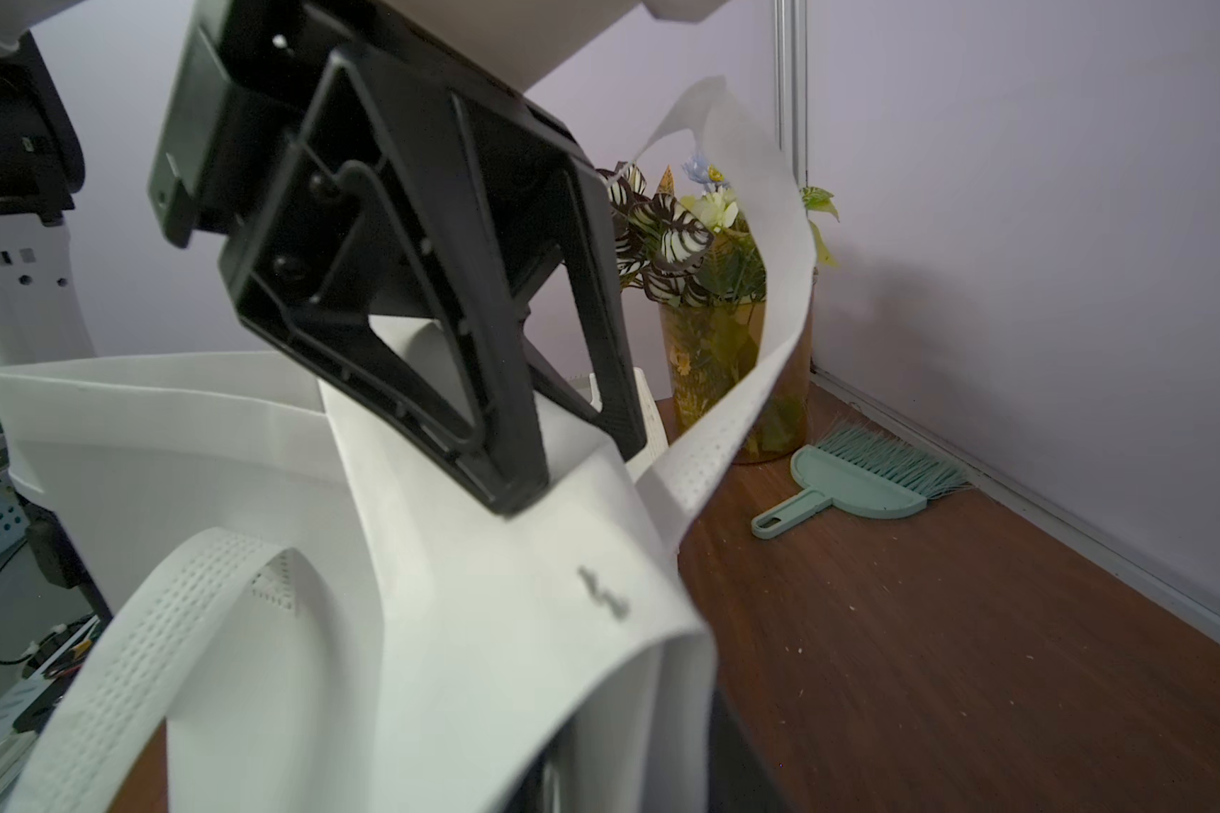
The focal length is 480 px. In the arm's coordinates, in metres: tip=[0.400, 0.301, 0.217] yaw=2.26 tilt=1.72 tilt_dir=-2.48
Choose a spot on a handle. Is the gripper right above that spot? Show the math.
Handle: at (810, 501)
Going straight down, the gripper lands: below the picture
Gap right in the picture ≈ 0.179 m
Gap up in the picture ≈ 0.312 m
Picture right, in the arm's axes = (cos(yaw), sin(yaw)) = (cos(2.26), sin(2.26)) = (-0.636, 0.772)
Picture up, in the arm's axes = (-sin(yaw), cos(yaw)) = (-0.772, -0.636)
Move = gap right * picture right + gap up * picture up = 0.179 * (-0.636, 0.772) + 0.312 * (-0.772, -0.636) = (-0.355, -0.060) m
Target = tip + move = (0.400, 0.301) + (-0.355, -0.060) = (0.045, 0.241) m
Distance to move = sqrt((-0.355)^2 + (-0.060)^2) = 0.360 m
Lined up (within 0.02 m)? 0.360 >= 0.02, so no
